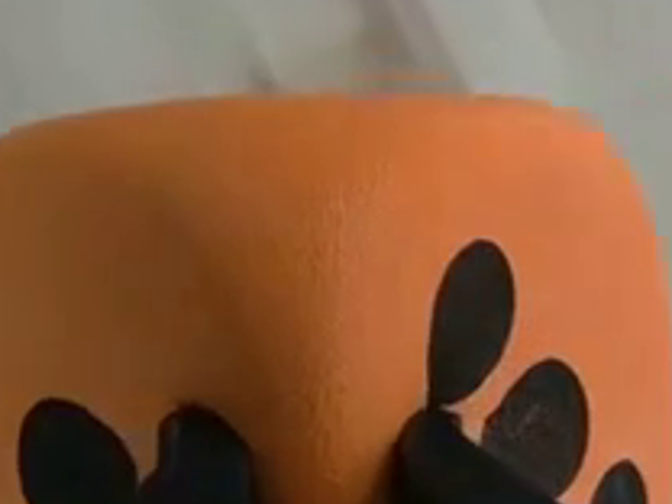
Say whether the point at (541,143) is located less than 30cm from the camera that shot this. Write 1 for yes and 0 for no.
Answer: 1
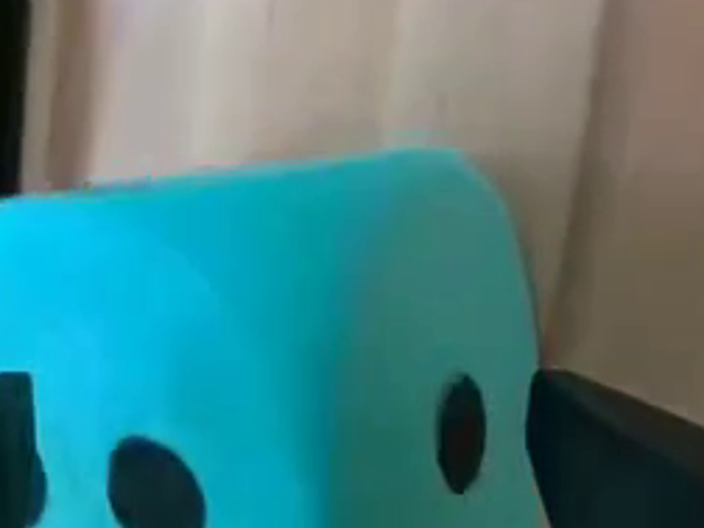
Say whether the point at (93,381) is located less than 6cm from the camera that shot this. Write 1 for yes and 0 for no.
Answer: 0
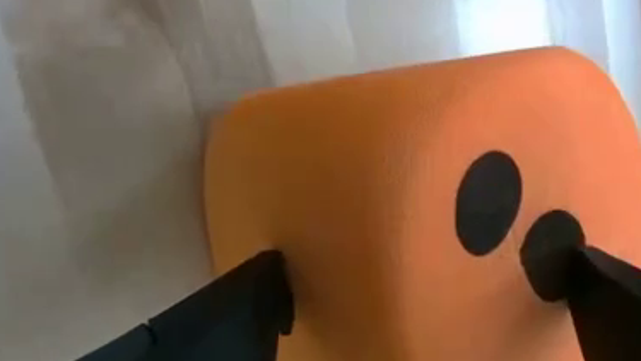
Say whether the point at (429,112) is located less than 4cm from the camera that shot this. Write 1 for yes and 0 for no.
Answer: 0
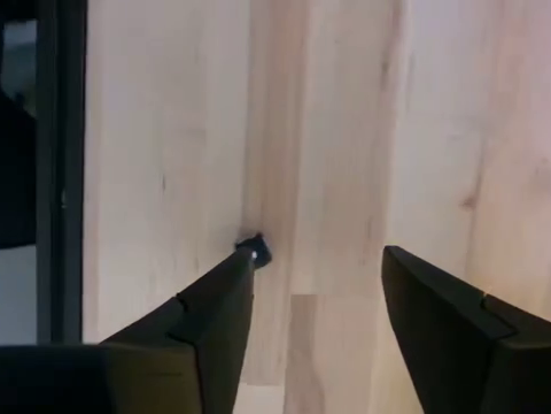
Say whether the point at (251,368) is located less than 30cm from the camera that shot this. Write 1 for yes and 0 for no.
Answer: 1
